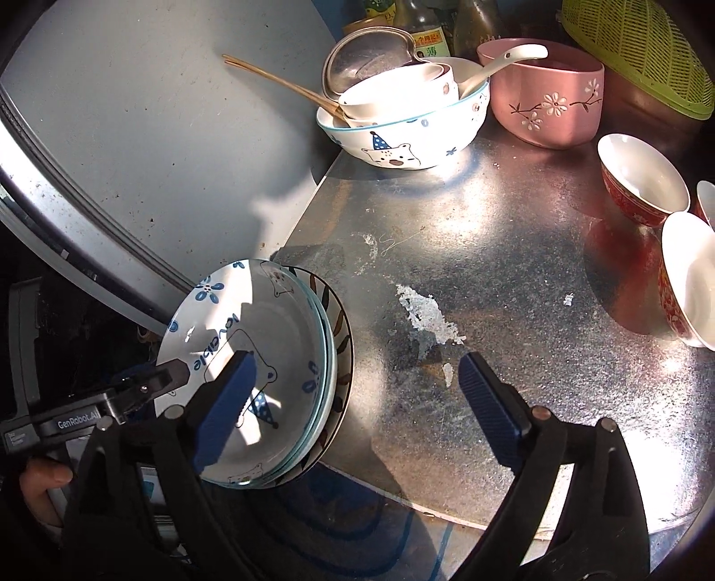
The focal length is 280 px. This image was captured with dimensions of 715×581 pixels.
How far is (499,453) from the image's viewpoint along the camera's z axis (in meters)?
0.07

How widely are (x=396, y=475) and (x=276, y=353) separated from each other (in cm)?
12.9

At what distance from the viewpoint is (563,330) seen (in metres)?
0.15

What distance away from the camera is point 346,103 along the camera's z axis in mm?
244

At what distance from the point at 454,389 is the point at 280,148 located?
363mm

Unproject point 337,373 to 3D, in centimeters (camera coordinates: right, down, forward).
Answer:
(-1.0, 5.8, 17.0)

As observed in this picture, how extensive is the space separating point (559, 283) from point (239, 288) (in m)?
0.27

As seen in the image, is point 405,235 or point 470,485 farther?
point 405,235

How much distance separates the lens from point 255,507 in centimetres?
17.4

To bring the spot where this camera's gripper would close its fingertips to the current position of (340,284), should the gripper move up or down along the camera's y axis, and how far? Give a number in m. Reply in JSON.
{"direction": "up", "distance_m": 0.036}

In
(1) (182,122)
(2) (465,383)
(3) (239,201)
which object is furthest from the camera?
(3) (239,201)

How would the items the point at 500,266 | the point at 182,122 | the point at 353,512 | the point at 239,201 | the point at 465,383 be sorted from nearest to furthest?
the point at 465,383, the point at 353,512, the point at 500,266, the point at 182,122, the point at 239,201

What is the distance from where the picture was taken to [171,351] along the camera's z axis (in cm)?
22.2

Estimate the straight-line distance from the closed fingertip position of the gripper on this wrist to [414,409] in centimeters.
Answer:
7.8

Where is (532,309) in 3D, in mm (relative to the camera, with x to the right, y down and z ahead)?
(131, 19, 170)

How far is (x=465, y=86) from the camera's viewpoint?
21.9cm

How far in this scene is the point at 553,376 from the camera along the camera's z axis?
140 millimetres

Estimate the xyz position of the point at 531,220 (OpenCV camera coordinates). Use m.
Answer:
(0.158, -0.056, 0.202)

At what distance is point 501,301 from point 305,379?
15.5cm

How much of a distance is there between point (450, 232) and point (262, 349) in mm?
190

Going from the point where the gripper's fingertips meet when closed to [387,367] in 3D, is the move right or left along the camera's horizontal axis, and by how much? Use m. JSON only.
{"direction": "right", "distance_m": 0.024}

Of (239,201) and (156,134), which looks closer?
(156,134)

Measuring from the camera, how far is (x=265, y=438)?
0.560ft

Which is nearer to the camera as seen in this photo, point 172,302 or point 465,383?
point 465,383

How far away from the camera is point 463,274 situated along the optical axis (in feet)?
0.68

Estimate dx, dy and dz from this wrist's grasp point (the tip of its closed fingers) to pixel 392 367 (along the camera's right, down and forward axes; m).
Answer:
(0.027, 0.025, 0.066)

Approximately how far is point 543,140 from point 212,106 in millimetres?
379
